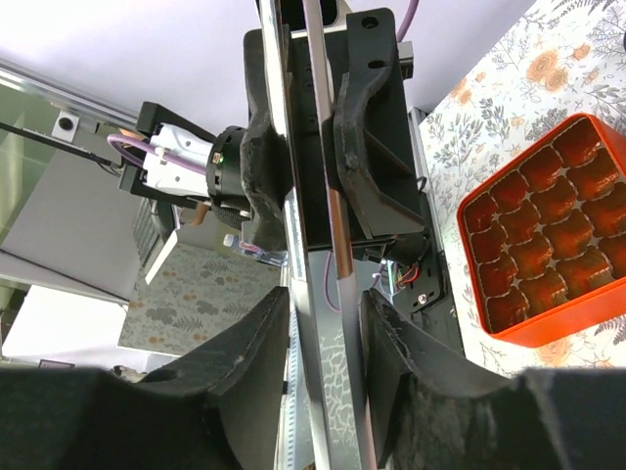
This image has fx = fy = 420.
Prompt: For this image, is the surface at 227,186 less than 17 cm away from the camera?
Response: No

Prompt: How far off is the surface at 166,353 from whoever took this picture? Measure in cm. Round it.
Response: 210 cm

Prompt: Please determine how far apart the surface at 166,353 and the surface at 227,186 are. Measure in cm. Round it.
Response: 202 cm

